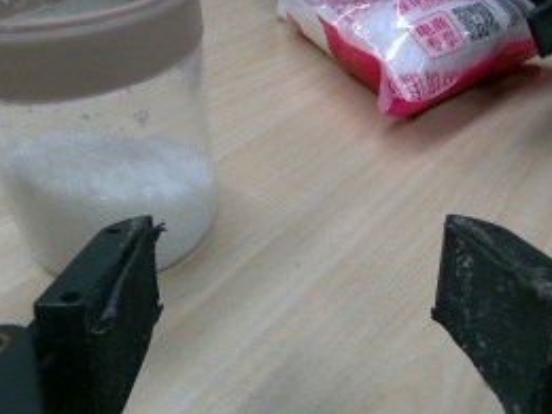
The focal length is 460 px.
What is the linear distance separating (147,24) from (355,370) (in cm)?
11.5

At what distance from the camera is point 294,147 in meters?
0.234

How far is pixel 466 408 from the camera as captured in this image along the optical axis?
5.32 inches

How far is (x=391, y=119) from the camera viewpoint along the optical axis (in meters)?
0.259

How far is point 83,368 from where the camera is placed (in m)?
0.066

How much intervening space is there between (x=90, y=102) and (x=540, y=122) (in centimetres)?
24.7

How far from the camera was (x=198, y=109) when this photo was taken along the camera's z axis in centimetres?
14.9

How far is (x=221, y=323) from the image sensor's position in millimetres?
153

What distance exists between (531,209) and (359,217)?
0.078m

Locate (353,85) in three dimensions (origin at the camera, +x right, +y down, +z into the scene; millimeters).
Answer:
(48, -75, 289)

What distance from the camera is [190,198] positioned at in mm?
161

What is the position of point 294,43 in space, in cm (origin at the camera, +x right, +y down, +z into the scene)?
(1.3, -12.0, 33.9)

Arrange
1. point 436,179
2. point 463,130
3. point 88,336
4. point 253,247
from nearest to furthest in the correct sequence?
1. point 88,336
2. point 253,247
3. point 436,179
4. point 463,130

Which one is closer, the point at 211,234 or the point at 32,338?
the point at 32,338

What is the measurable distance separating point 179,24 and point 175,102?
2.2 cm

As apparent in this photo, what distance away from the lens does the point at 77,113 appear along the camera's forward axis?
11.9 centimetres

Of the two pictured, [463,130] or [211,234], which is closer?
[211,234]

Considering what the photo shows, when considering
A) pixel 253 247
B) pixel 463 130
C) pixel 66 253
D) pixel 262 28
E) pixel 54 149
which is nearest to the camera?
pixel 54 149

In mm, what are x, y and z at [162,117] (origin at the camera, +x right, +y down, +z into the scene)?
(-33, -26, 133)

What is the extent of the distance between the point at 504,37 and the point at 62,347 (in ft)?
0.863

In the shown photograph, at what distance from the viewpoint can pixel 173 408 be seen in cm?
13.0

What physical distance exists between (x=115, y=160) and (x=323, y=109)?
157mm

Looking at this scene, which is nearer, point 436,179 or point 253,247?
point 253,247
